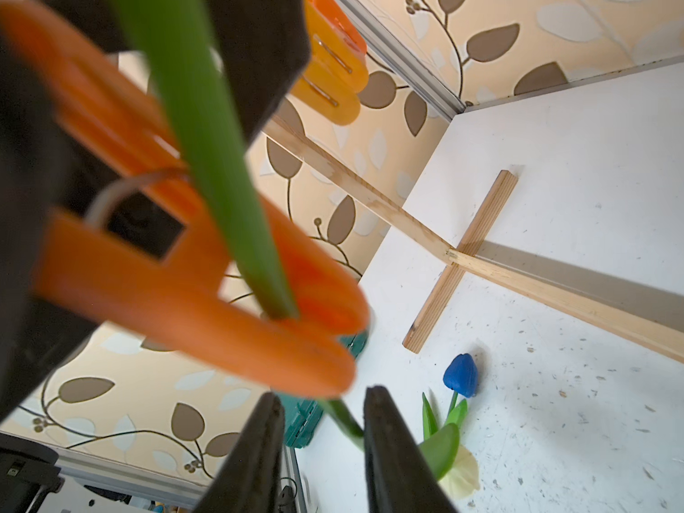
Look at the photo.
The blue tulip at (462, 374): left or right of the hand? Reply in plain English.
Pretty sure it's right.
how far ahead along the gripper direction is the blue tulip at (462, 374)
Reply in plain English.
About 17.0 cm along the axis.
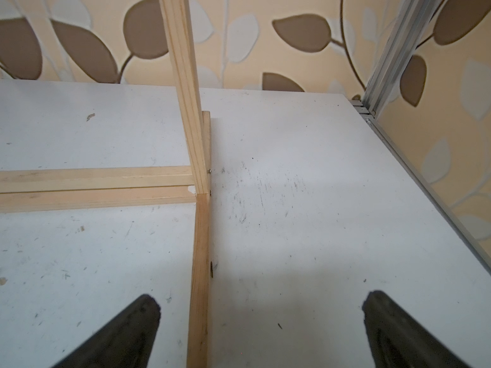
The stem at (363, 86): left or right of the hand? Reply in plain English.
Pretty sure it's right.
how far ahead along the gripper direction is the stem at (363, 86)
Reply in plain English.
About 39.4 cm along the axis.
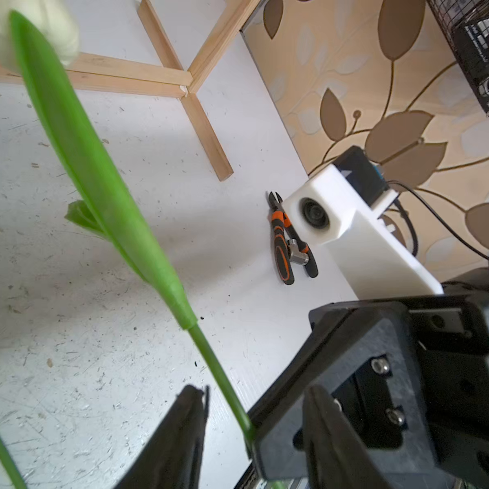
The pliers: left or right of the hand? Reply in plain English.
Pretty sure it's right.
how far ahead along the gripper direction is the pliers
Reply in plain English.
About 32.9 cm along the axis.
